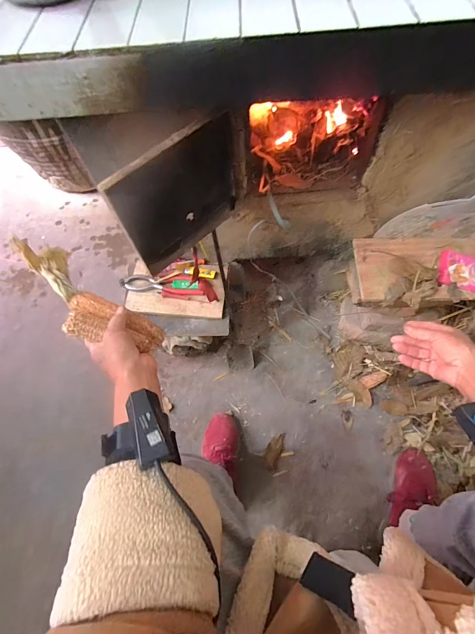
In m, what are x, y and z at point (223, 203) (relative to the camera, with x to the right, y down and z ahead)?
(-0.024, -0.200, 0.543)

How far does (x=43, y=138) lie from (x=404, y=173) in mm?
1014

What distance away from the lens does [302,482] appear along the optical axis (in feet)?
2.375

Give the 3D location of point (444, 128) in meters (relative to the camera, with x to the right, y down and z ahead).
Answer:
(0.305, -0.278, 0.454)

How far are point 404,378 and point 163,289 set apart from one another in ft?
2.108

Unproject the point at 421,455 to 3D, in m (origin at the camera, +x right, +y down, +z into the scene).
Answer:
(0.414, 0.313, 0.696)

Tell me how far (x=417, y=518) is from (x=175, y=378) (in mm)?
615

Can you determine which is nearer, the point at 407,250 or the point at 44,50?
the point at 44,50

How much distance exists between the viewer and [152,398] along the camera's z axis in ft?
1.006

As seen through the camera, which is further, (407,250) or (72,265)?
(72,265)

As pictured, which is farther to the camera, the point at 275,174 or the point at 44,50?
the point at 275,174

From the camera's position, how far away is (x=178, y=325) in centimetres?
72.4

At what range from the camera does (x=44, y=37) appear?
32.4cm

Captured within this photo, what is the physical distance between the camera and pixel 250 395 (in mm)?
830

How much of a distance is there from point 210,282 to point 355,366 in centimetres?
44.6

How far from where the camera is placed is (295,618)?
28.2cm

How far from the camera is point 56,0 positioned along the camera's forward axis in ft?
1.200

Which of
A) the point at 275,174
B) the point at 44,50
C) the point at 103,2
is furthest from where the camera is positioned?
the point at 275,174

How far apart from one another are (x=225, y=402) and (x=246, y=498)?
22.7 cm

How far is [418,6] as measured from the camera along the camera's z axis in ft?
0.995

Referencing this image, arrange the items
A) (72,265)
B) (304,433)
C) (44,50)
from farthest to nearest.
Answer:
(72,265)
(304,433)
(44,50)

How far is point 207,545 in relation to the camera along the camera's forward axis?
0.268 m

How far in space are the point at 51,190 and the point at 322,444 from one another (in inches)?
50.89
